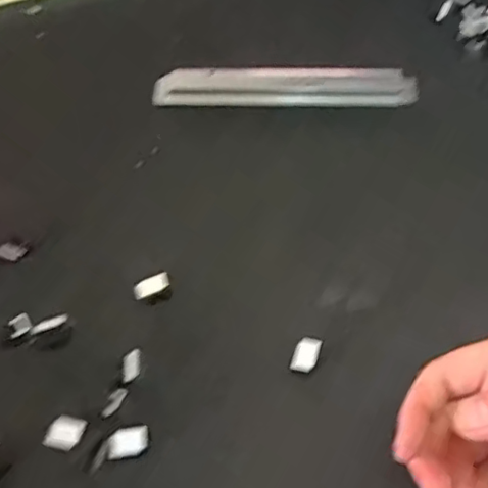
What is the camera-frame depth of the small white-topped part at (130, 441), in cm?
33.9
